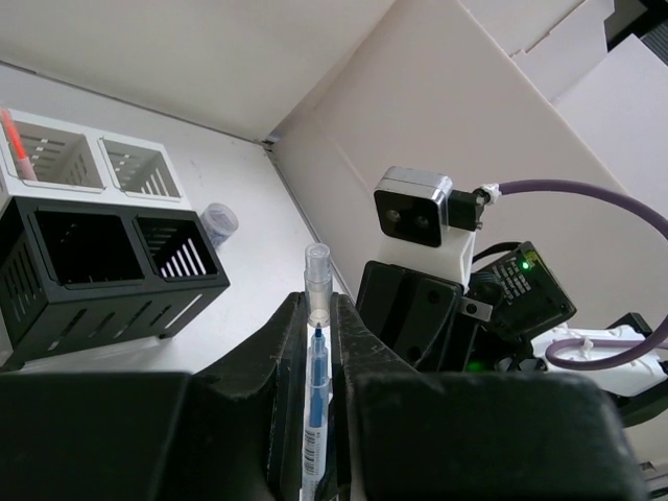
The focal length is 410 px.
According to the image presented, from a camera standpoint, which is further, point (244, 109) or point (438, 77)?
point (244, 109)

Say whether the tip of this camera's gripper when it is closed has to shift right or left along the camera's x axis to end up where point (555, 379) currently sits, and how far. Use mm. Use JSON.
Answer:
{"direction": "right", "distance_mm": 24}

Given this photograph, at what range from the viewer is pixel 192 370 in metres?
0.516

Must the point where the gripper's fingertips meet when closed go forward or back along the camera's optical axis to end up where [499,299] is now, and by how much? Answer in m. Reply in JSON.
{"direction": "forward", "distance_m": 0.130}

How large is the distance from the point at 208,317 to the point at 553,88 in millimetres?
1432

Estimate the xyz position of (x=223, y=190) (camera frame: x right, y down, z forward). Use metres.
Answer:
(-0.220, -0.128, 0.793)

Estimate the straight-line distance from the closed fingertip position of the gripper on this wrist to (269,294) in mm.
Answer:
576

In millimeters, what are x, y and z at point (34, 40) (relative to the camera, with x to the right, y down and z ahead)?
(-443, -317, 593)

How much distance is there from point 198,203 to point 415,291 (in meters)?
0.573

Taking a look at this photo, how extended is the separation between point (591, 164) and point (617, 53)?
917 mm

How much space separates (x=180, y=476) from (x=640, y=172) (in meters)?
1.564

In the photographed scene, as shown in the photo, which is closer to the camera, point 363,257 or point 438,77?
point 438,77

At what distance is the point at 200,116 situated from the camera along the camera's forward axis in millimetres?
870

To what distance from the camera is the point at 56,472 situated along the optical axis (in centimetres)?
2.9

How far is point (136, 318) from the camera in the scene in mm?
412

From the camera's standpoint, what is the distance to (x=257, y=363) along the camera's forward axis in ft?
0.272

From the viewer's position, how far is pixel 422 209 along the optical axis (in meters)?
0.228

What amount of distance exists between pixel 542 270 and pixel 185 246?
386 mm

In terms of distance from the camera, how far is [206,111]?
0.862 m

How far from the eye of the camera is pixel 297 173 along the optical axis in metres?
1.066

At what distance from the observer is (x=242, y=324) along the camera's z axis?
626mm

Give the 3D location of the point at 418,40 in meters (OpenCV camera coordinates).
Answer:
(0.174, -0.465, 0.872)

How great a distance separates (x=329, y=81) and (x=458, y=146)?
375 mm

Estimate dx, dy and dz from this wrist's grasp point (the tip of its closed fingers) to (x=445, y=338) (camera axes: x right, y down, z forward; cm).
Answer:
(6.6, 2.9, 7.7)

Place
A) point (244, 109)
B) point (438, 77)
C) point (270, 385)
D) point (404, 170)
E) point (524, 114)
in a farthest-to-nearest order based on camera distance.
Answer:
point (244, 109) > point (438, 77) > point (524, 114) > point (404, 170) > point (270, 385)

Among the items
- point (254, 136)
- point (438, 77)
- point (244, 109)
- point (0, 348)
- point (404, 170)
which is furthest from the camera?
point (254, 136)

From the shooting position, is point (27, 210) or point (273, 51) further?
point (273, 51)
